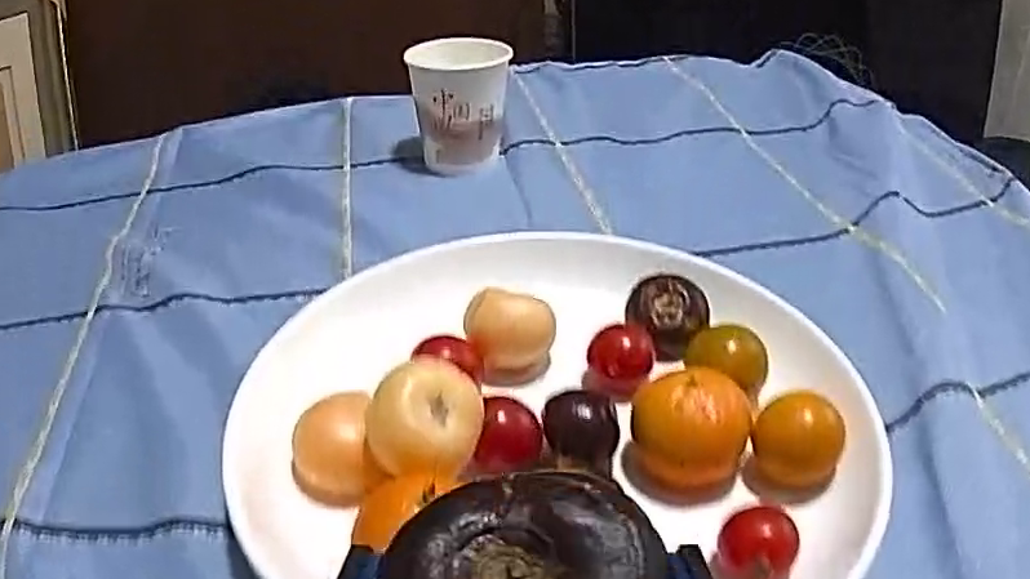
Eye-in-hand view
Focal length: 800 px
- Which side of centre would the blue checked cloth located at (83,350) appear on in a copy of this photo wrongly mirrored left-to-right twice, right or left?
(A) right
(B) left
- B
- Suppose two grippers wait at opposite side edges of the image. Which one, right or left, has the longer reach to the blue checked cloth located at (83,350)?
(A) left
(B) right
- B
